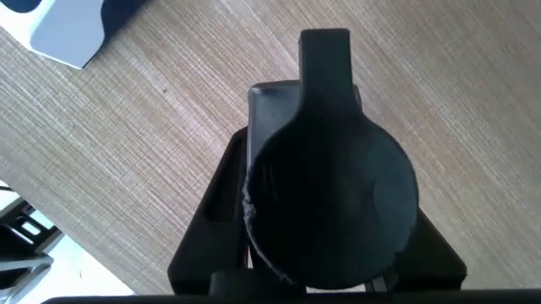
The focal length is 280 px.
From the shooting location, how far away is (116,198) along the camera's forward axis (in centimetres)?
19.8

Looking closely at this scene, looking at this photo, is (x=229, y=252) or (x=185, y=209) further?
(x=185, y=209)

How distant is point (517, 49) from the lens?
0.652 ft

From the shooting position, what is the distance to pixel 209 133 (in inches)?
7.65

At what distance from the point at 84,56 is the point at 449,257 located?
0.675 ft

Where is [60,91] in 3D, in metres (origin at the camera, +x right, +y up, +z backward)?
(-0.143, 0.040, -0.186)

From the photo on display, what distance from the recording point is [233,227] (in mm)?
79

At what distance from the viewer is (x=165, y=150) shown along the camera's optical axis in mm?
195

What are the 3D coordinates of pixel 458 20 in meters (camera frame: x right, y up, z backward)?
(0.134, 0.093, -0.194)

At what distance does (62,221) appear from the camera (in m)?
0.20

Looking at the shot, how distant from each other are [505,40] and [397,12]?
0.274 ft

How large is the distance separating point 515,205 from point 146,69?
0.30 metres

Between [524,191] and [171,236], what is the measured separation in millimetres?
276

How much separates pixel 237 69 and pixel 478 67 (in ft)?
0.57

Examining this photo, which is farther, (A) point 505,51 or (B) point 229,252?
(A) point 505,51

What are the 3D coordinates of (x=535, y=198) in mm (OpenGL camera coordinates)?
(210, -38, -215)

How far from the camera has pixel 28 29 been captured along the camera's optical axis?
0.413 ft

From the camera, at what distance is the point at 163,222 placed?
202 mm

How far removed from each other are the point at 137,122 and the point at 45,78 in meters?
0.07

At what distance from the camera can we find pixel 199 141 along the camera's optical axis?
195 millimetres
